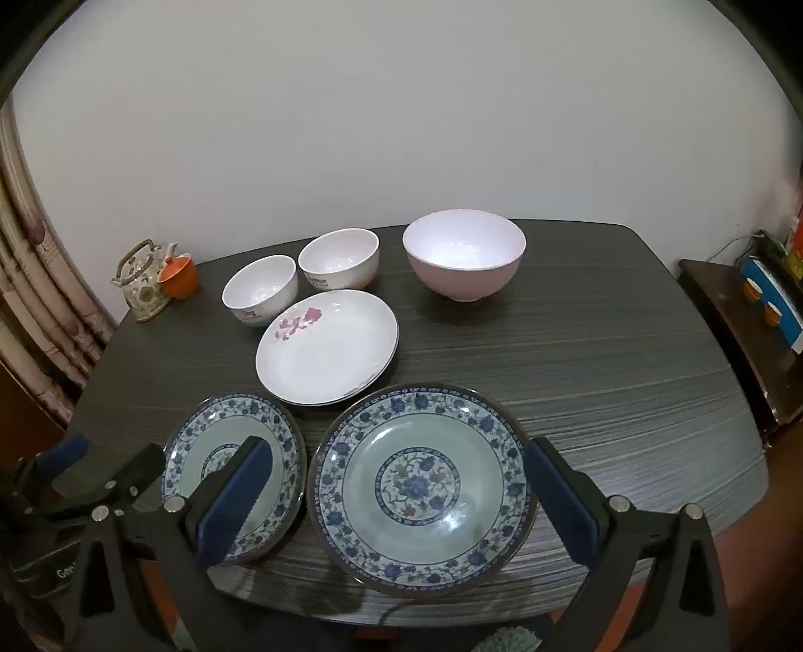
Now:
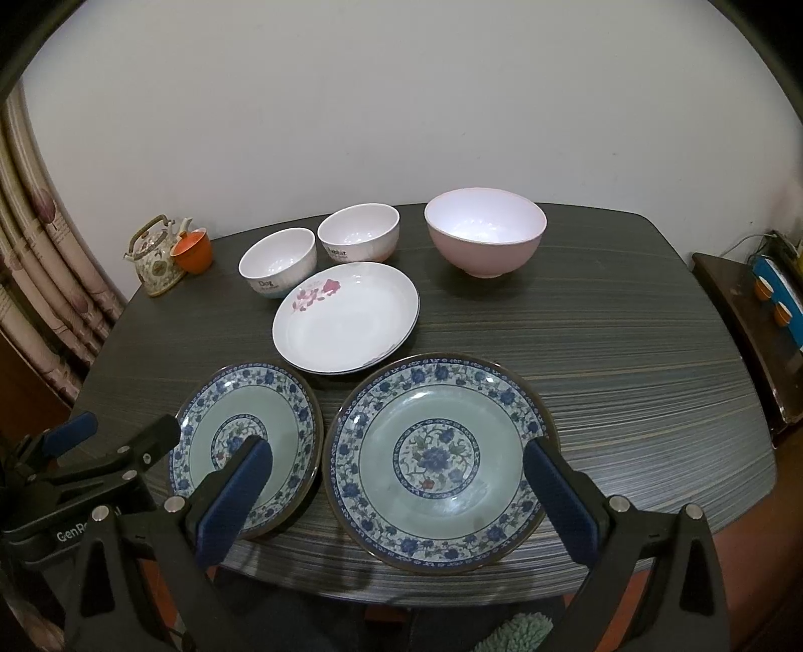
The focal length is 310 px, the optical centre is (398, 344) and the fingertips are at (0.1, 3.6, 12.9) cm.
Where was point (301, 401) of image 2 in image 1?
[285, 432]
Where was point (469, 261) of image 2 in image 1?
[448, 287]
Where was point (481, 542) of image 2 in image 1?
[462, 566]
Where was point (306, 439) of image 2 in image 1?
[291, 468]
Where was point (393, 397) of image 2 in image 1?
[374, 427]
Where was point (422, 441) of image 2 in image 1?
[403, 469]
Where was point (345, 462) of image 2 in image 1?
[328, 491]
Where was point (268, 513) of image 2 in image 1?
[257, 540]
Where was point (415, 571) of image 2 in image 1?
[399, 594]
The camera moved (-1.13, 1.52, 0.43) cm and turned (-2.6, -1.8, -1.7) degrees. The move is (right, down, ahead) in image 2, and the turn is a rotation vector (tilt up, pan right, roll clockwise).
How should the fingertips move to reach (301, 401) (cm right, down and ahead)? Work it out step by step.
Match in image 1: (285, 432)
Lens distortion: too large to triangulate
Depth ≈ 28.3 cm
Right of the camera ≈ -9.3 cm
Down from the camera ≈ 5.5 cm
Offset = (right, down, depth) - fingertips = (-9.3, 5.5, 28.3) - (0.1, 3.6, 12.9) = (-9.4, 1.9, 15.4) cm
Would the fingertips close on that exact spot? no
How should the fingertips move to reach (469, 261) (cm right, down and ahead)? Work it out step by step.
Match in image 1: (448, 287)
Lens distortion: too large to triangulate
Depth ≈ 33.2 cm
Right of the camera ≈ 7.9 cm
Down from the camera ≈ -9.3 cm
Offset = (right, down, depth) - fingertips = (7.9, -9.3, 33.2) - (0.1, 3.6, 12.9) = (7.8, -12.9, 20.3) cm
Would the fingertips close on that exact spot? no
